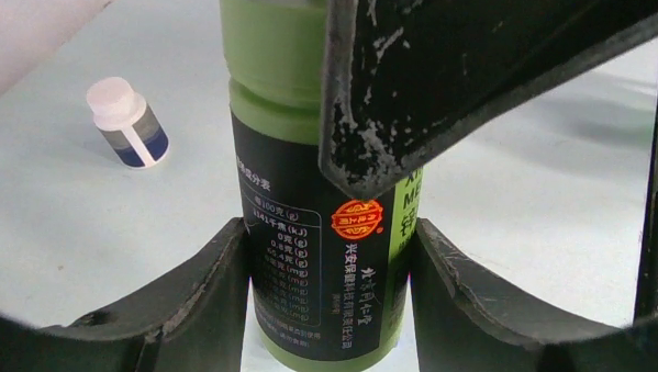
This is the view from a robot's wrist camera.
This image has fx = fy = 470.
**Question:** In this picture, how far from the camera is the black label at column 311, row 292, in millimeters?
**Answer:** Approximately 125 millimeters.

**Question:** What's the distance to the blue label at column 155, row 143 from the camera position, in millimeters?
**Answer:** Approximately 471 millimeters.

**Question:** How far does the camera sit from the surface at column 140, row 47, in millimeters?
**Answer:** Approximately 611 millimeters.

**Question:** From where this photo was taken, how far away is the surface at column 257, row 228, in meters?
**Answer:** Approximately 0.123 meters.

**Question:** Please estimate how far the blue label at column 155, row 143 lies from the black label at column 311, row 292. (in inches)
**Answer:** Approximately 15.4 inches.

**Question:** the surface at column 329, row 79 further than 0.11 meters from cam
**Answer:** No.

